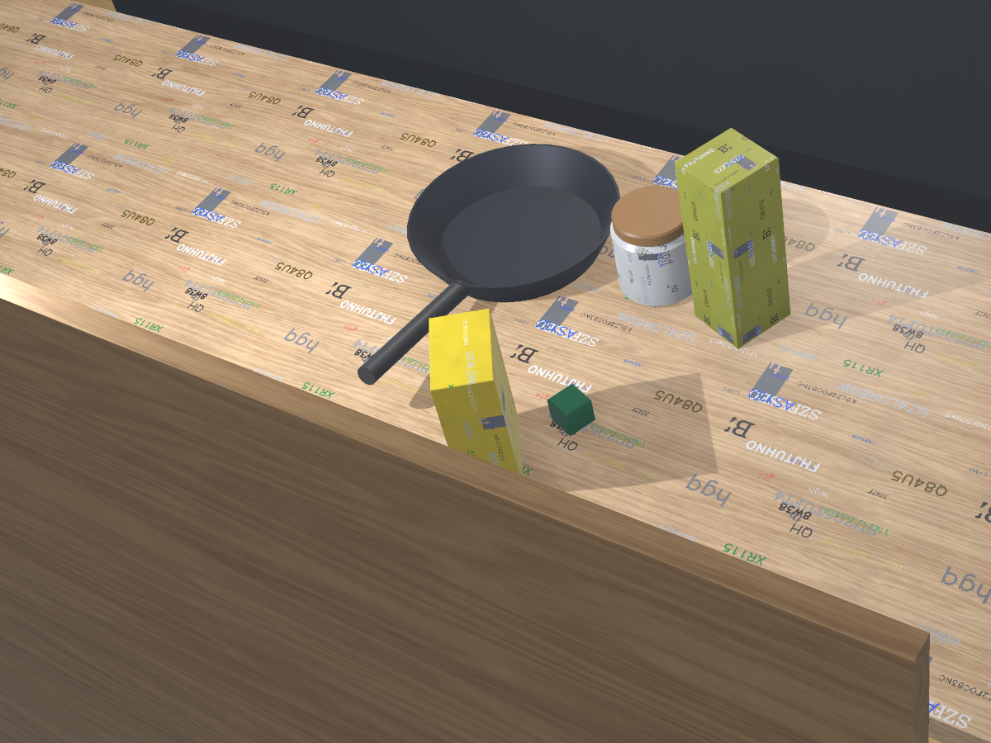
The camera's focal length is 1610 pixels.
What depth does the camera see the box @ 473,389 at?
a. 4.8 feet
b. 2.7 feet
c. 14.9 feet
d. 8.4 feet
a
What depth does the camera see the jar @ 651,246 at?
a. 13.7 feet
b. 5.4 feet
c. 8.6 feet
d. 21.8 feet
b
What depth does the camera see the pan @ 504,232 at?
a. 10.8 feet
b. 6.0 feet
b
